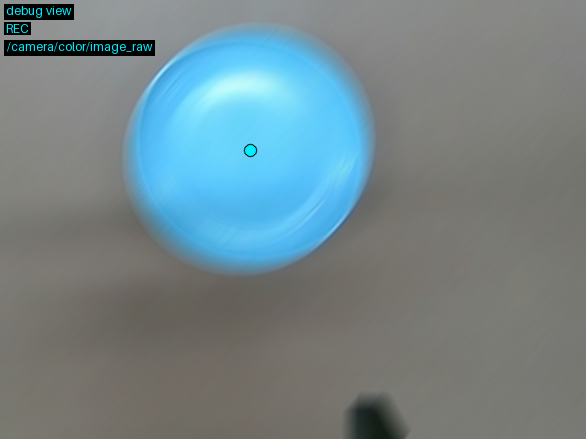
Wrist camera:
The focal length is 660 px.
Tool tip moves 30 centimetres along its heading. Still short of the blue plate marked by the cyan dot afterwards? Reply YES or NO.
YES
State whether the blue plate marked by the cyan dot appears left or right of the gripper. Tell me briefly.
Should be right.
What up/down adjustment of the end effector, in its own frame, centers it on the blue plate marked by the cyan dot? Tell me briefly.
I'd say 4.3 centimetres up.
